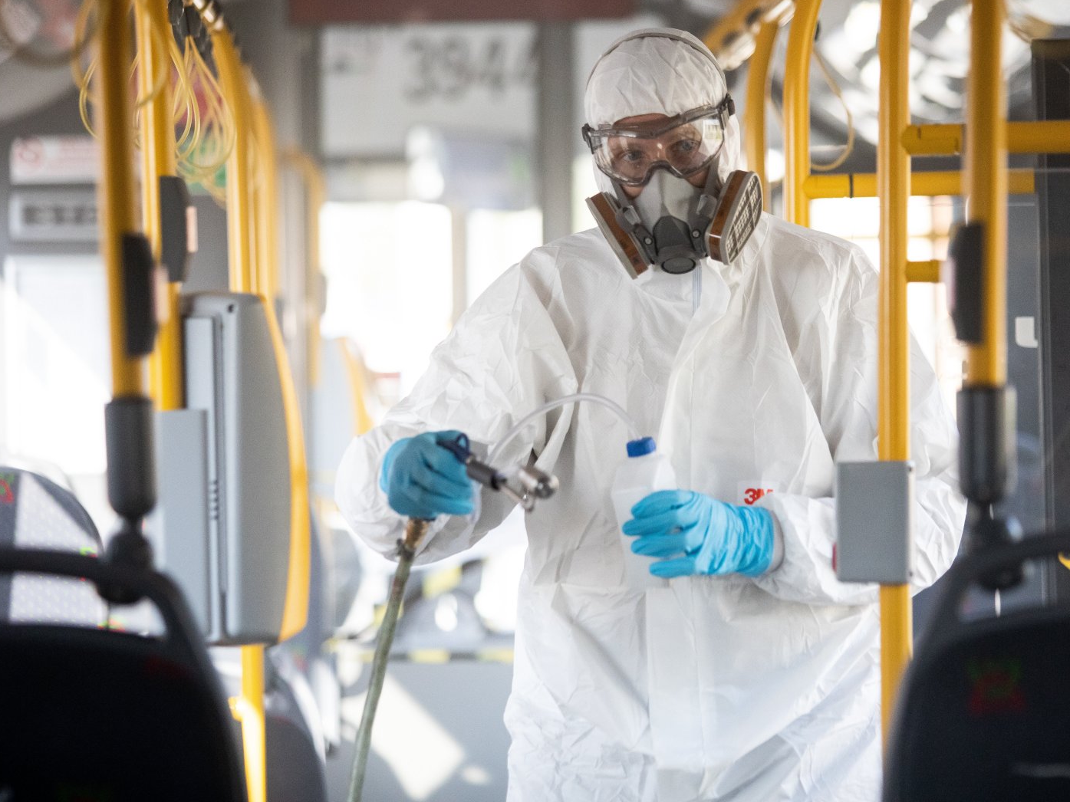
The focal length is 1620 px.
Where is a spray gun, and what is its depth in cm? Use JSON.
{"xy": [500, 481], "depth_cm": 174.9}
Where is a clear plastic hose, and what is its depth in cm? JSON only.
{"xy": [554, 407], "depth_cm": 185.5}
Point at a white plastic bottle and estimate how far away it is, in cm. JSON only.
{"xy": [631, 493], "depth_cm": 176.7}
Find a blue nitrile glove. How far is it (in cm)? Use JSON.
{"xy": [701, 534], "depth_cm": 175.1}
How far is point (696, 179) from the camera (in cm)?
195.0
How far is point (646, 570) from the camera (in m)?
1.810
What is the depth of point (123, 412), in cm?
146.9
